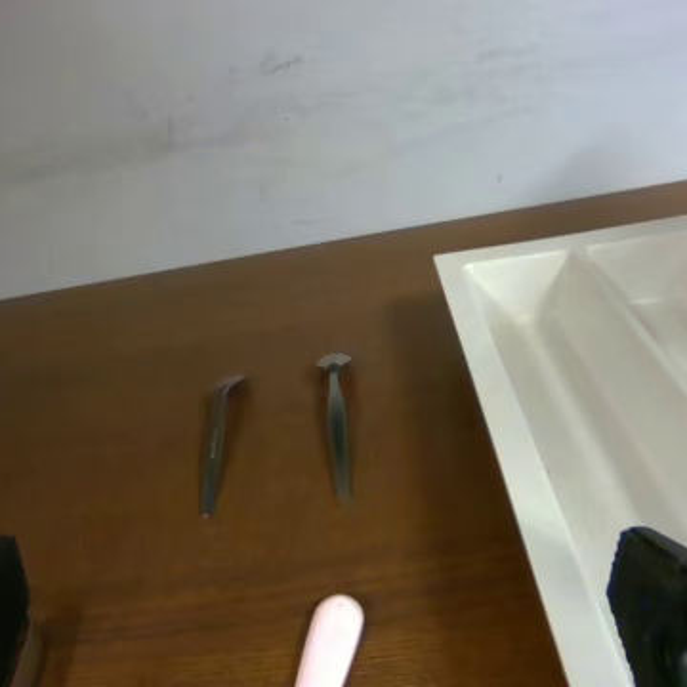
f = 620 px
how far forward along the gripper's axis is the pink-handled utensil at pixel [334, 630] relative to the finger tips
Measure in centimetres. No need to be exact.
Roughly 11 cm.
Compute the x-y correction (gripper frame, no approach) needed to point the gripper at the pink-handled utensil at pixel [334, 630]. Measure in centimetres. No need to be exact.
Move the gripper 1 cm right and 15 cm down.
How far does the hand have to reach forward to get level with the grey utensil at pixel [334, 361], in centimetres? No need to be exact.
31 cm along the approach axis.
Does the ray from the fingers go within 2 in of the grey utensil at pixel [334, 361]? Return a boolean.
False
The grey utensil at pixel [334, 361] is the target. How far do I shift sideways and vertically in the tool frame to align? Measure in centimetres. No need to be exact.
Aligning the claw with the grey utensil at pixel [334, 361] in the gripper frame takes 1 cm right and 13 cm down.
